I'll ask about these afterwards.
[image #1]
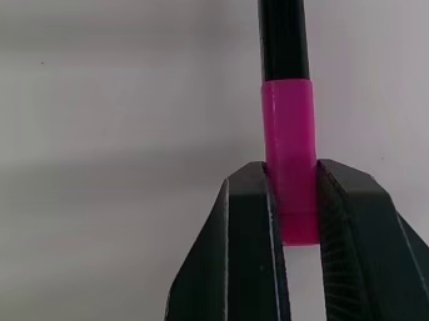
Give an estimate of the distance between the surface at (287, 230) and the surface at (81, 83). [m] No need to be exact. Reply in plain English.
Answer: Roughly 0.10 meters.
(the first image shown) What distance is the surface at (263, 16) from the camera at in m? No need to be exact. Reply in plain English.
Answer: That's 0.11 meters.
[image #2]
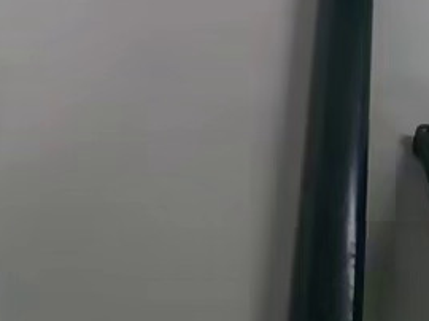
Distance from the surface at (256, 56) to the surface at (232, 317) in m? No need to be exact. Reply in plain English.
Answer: Straight line: 0.05 meters.
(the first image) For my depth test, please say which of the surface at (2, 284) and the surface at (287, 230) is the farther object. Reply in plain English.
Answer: The surface at (2, 284) is further.
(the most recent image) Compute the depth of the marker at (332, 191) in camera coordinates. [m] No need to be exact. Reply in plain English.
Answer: I'd say 0.10 meters.
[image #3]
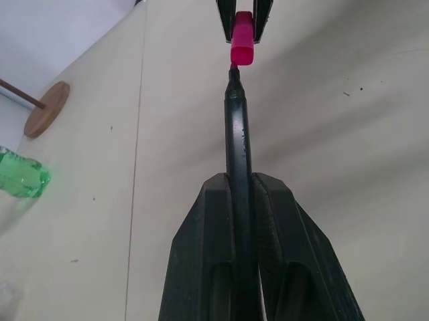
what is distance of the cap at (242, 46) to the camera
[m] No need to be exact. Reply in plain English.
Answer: 0.12 meters or so.
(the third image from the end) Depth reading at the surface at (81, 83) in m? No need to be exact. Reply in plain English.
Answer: The surface at (81, 83) sits about 0.17 meters away.
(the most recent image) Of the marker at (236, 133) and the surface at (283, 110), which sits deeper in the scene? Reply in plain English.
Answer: That would be the surface at (283, 110).
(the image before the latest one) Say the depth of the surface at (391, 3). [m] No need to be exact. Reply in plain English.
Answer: About 0.12 meters.
